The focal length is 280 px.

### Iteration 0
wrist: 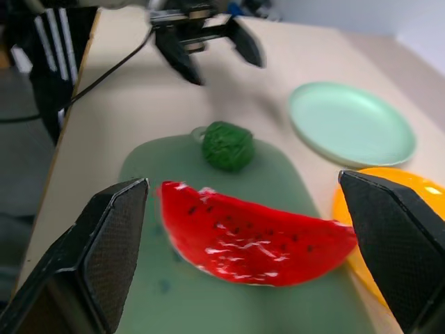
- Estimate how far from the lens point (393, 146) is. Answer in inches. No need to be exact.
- 16 in
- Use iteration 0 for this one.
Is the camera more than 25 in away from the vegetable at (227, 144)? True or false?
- False

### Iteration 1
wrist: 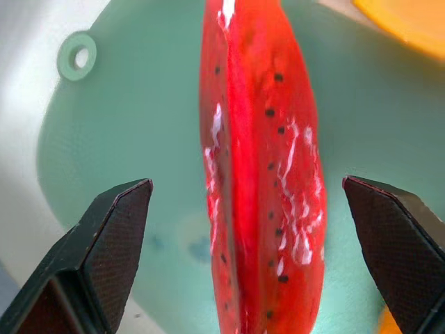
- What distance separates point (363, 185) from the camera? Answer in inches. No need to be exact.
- 3 in
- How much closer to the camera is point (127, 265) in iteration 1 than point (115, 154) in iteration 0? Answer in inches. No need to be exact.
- 9 in
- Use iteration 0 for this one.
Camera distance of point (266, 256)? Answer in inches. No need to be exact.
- 8 in
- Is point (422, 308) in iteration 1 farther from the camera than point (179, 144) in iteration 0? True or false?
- False
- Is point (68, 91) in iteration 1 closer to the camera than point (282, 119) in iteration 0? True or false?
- True
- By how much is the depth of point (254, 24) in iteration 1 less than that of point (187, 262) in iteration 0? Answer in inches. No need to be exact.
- 6 in
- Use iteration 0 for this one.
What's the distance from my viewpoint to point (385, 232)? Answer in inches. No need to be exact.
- 3 in
